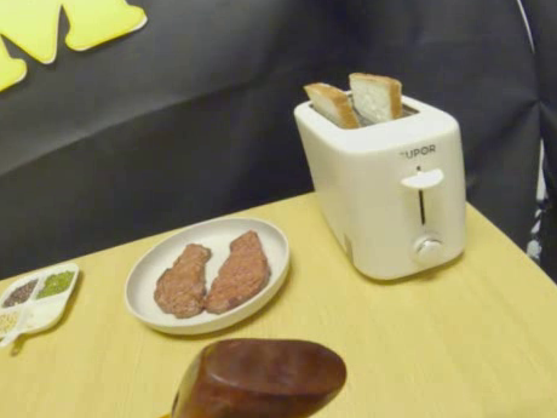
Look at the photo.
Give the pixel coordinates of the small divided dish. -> 32,302
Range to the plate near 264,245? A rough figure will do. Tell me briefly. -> Close to 48 cm.
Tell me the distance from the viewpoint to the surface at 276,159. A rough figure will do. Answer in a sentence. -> The surface at 276,159 sits about 70 cm away.
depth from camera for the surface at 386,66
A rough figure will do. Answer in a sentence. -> The surface at 386,66 sits about 66 cm away.
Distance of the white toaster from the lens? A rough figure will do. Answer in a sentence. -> Its depth is about 33 cm.
